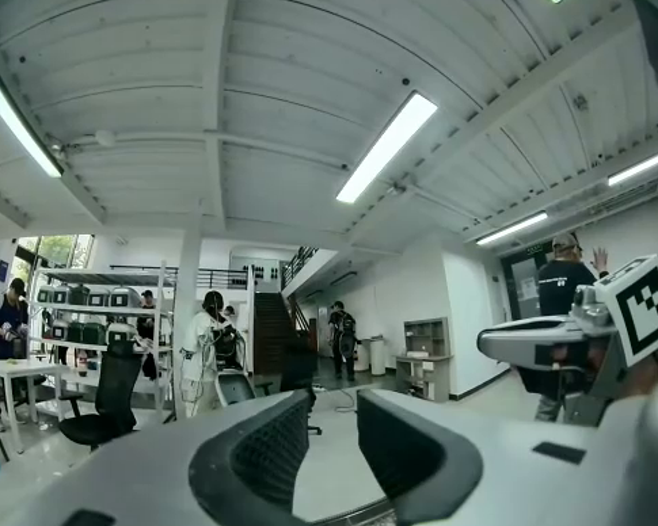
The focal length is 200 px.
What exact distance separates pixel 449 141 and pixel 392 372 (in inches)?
158.78

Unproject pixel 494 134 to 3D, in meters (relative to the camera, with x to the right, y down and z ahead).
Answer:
(1.636, -1.343, 1.590)

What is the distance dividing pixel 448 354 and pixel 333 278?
3553 mm

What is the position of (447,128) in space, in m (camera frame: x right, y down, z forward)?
(1.089, -1.299, 1.630)

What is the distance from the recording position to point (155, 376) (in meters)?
1.548

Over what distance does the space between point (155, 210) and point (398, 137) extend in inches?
127.65

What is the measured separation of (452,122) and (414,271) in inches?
103.45

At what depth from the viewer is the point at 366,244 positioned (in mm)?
3897

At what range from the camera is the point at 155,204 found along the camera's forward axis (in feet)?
7.768

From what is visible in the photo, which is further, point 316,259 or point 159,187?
point 316,259

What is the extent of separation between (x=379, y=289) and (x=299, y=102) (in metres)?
3.899

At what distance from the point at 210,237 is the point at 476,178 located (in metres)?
3.758

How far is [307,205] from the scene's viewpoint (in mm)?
2841

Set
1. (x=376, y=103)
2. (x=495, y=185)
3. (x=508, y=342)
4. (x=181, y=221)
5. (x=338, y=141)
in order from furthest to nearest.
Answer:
(x=181, y=221) > (x=495, y=185) > (x=338, y=141) > (x=376, y=103) > (x=508, y=342)

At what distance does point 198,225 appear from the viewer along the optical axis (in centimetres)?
272.5

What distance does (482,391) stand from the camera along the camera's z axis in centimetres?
253.9

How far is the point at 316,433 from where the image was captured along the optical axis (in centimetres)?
188.4

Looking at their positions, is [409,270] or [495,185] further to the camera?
[409,270]

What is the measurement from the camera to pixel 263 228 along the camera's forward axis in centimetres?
313.0

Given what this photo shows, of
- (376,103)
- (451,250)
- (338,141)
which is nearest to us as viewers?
(376,103)

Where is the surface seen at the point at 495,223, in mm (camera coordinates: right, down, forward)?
(2850, -765, 2968)

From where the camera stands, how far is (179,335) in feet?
6.962
